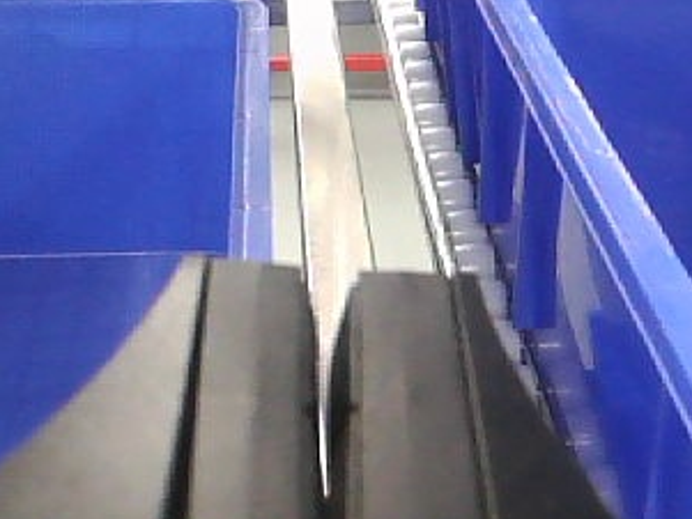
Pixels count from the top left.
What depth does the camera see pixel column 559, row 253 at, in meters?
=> 0.559m
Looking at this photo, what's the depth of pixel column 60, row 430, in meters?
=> 0.091m
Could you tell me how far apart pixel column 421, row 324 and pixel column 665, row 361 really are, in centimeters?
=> 26.3cm
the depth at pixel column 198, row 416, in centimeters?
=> 9.4cm
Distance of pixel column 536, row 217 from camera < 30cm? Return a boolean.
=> False
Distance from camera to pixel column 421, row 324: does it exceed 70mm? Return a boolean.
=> True
